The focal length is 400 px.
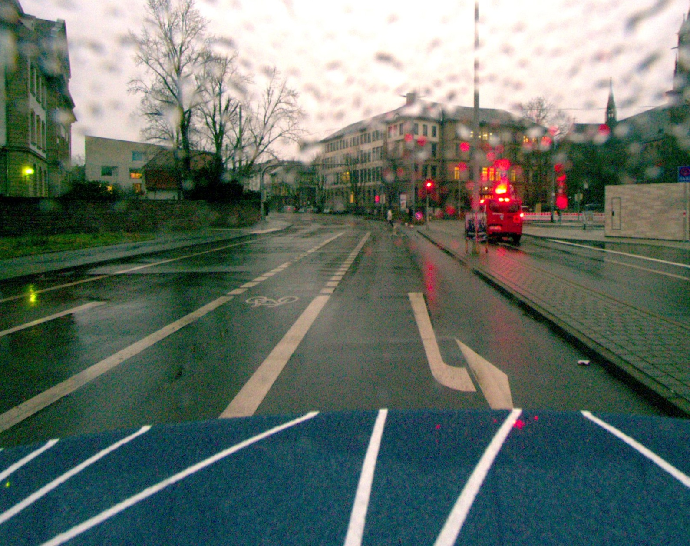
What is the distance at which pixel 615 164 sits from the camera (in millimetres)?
62915

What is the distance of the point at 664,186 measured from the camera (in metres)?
17.1

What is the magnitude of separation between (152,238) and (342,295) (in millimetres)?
17243

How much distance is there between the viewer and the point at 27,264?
1318 cm

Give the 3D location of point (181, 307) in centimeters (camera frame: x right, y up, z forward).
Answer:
(-289, -56, 769)

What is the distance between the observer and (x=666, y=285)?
17.7 metres

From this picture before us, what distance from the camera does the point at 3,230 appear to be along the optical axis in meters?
23.7

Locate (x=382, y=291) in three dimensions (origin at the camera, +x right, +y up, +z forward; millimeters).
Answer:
(820, -353, 8105)

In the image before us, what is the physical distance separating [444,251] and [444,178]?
61.8 m

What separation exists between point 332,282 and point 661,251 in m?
17.7

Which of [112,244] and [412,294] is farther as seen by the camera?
[112,244]

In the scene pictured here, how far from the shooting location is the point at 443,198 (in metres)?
72.3

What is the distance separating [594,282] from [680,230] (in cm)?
1347

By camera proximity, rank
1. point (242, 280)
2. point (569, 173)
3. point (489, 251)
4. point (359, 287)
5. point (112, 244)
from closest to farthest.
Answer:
point (359, 287) → point (242, 280) → point (489, 251) → point (112, 244) → point (569, 173)

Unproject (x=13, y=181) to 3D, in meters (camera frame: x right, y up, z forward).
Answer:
(-25.67, 7.38, 33.09)

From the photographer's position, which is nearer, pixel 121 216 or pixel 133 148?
pixel 121 216

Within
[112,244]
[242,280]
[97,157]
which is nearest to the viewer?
[242,280]

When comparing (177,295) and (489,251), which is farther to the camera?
(489,251)

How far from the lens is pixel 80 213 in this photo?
25782 millimetres

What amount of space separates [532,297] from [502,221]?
11392mm

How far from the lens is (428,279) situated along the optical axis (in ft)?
30.3

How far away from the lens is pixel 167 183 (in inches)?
2526

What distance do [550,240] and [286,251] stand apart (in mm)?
13526
